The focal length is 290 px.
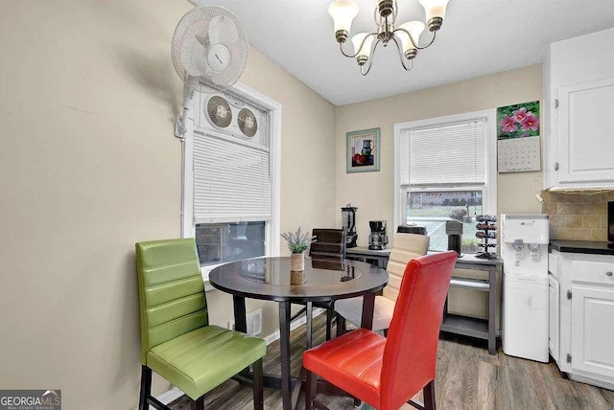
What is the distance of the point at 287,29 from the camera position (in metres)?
2.26

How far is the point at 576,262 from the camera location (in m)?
2.06

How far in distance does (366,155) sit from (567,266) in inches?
86.8

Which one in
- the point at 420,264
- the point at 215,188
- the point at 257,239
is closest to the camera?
the point at 420,264

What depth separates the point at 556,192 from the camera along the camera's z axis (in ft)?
8.34

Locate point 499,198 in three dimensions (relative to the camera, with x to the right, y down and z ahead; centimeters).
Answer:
(190, -6, 287)

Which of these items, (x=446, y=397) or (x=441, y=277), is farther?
(x=446, y=397)

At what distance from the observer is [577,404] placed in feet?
5.95

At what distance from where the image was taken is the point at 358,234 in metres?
3.66

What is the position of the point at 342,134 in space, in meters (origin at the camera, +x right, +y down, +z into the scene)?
(0.48, -0.93, 3.84)

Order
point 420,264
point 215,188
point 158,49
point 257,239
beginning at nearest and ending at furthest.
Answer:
1. point 420,264
2. point 158,49
3. point 215,188
4. point 257,239

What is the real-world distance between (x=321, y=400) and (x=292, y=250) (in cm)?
99

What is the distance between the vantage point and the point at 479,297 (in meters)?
2.93

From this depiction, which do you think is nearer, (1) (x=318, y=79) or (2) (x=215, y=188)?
(2) (x=215, y=188)

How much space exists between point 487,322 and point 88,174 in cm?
335

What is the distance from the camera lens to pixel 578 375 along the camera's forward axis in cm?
206

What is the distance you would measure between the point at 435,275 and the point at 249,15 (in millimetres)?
2128

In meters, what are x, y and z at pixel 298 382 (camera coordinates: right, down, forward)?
(-0.05, 1.11, 1.81)

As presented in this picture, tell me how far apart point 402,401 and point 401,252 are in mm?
1224

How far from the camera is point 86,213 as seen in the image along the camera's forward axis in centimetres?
146

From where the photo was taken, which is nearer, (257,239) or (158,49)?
(158,49)

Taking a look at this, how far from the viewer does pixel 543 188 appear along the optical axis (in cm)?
267

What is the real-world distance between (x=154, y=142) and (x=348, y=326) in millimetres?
2518
